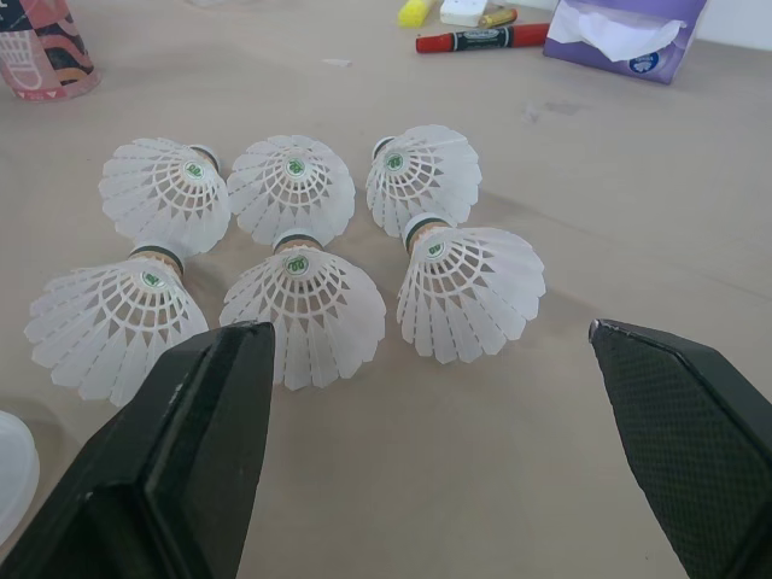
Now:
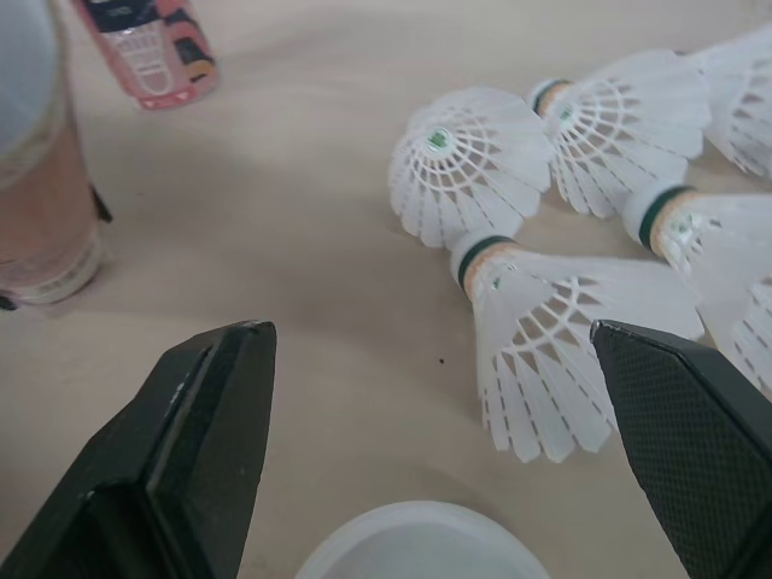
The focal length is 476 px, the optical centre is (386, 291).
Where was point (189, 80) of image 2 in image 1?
[60, 82]
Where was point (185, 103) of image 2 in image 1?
[54, 99]
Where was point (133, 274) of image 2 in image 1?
out of view
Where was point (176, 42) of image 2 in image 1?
[47, 50]
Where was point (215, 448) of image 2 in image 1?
on the gripper
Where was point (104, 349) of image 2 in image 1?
out of view
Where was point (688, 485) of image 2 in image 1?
on the gripper
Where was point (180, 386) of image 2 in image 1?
on the gripper
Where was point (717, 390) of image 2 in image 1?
on the gripper
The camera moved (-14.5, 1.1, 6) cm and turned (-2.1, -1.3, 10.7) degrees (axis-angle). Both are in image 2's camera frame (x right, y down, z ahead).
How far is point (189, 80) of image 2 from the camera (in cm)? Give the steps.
Same point in image 1: (60, 82)
Lens distortion: small
Without the rotation = (60, 82) rotated by (2.1, 1.3, -10.7) degrees = (37, 128)
Shift in x = 37 - 189 = -152 px
Pixels from centre = 37 - 386 = -349 px
Depth = (focal length * move right - pixels from centre * move ahead) / shift = (476 * (-14.5) - (-349) * 6) / (-152) = (-6902 - (-2094)) / (-152) = -4808 / (-152) = 31.6 cm
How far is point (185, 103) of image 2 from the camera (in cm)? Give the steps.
Same point in image 1: (54, 99)
Lens distortion: small
Without the rotation = (54, 99) rotated by (2.1, 1.3, -10.7) degrees = (34, 146)
Shift in x = 34 - 185 = -151 px
Pixels from centre = 34 - 386 = -352 px
Depth = (focal length * move right - pixels from centre * move ahead) / shift = (476 * (-14.5) - (-352) * 6) / (-151) = (-6902 - (-2112)) / (-151) = -4790 / (-151) = 31.7 cm
